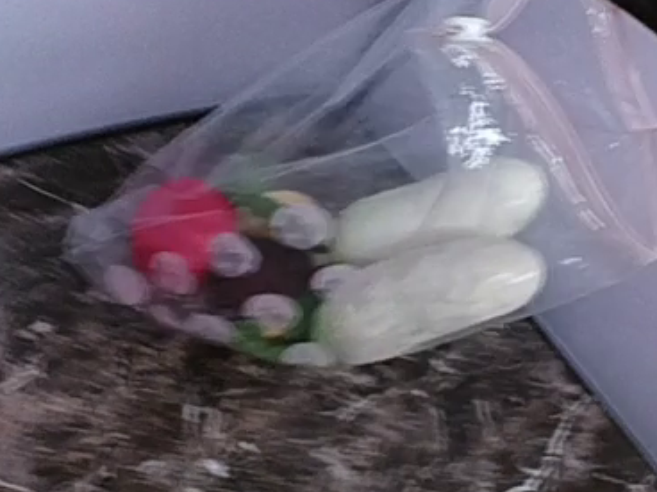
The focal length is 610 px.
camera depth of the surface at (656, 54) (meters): 0.548
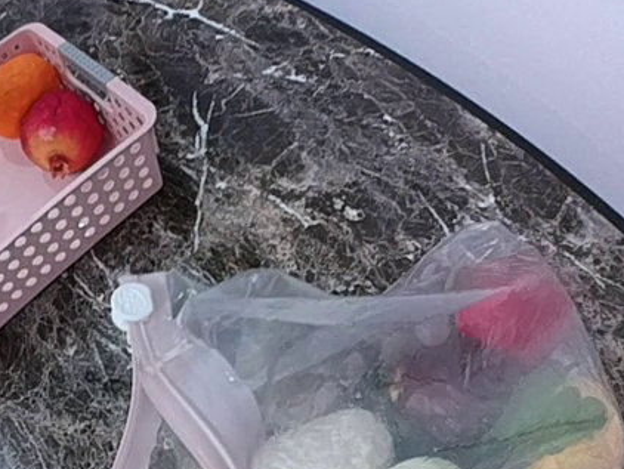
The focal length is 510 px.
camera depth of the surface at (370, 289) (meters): 0.371
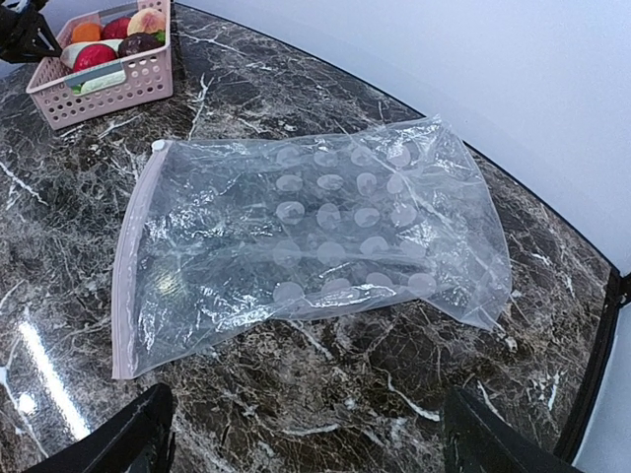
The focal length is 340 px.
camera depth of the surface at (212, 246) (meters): 0.303
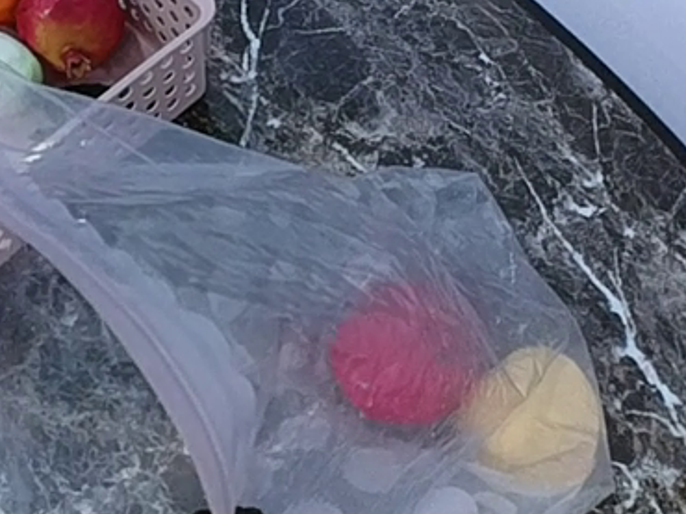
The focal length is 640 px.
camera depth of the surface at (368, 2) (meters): 0.444
